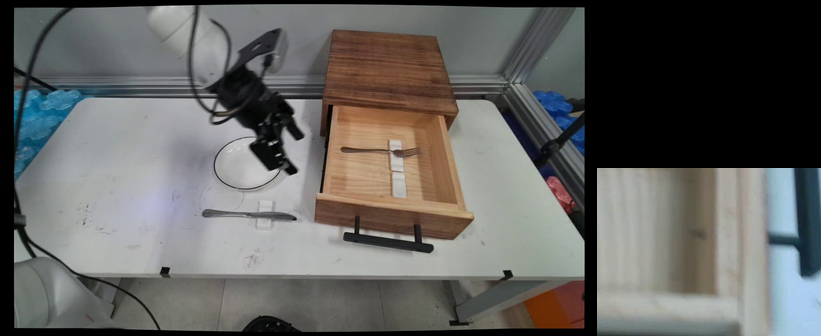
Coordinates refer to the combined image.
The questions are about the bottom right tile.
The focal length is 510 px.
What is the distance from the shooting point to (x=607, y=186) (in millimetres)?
435

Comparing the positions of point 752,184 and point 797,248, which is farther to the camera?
point 797,248

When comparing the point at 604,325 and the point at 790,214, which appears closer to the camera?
the point at 604,325

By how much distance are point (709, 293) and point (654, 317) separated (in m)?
0.056

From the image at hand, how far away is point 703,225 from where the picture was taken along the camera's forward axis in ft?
1.240

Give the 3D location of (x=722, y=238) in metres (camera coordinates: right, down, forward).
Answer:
(0.008, -0.008, 0.321)

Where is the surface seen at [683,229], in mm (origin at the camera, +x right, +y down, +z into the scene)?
(-21, -18, 427)

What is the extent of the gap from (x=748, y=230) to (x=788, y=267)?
0.117 m

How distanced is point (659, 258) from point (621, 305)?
14.0 centimetres

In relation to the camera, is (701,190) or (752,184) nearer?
(752,184)

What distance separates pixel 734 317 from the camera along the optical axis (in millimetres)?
288

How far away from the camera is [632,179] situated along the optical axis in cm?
44.2

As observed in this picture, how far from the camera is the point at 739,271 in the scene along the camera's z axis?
12.20 inches

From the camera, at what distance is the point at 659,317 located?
0.279m

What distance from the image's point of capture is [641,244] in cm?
41.7

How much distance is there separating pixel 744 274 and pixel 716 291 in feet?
0.064

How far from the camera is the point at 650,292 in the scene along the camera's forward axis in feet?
1.317
